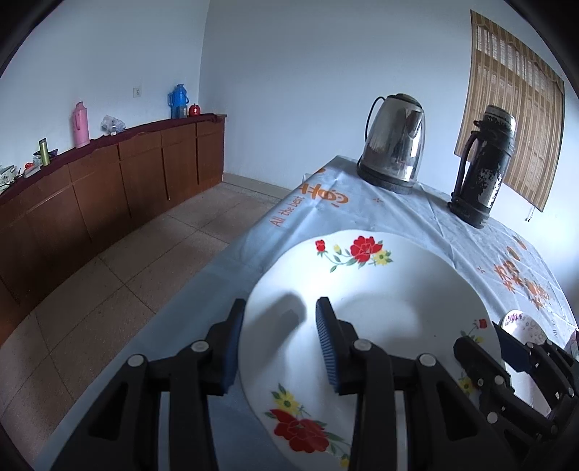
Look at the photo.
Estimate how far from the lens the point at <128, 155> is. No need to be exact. 120 cm
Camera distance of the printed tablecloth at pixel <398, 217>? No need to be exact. 36 cm
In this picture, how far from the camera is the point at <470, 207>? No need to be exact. 41 cm
